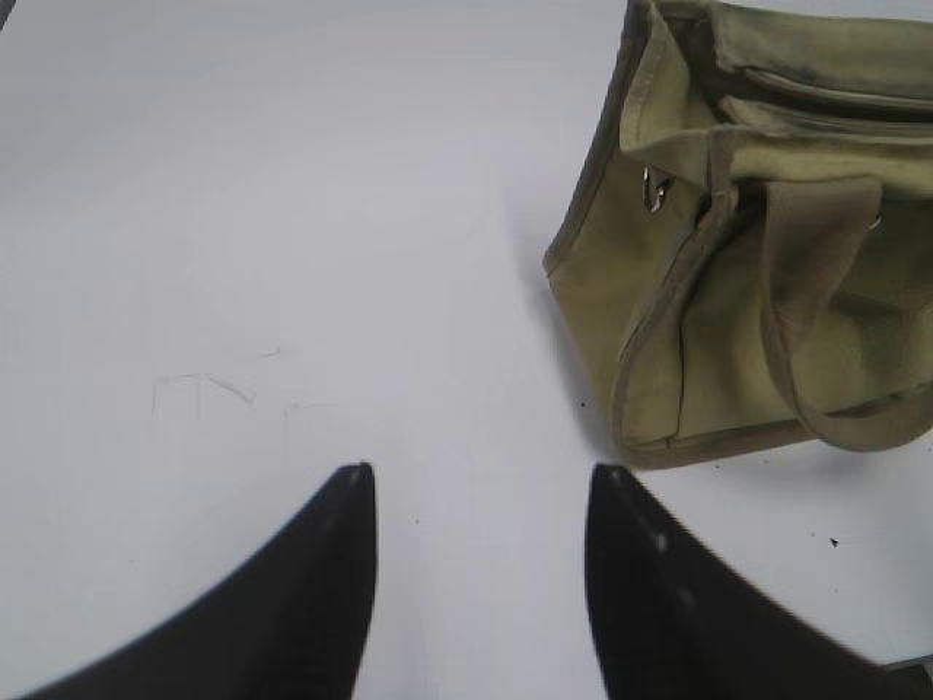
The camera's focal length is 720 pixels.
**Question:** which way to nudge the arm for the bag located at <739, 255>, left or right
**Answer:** right

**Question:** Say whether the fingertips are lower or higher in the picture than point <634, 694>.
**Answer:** higher

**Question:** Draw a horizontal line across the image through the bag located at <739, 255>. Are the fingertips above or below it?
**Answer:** below

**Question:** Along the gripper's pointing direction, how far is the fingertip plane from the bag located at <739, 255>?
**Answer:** 0.206 meters

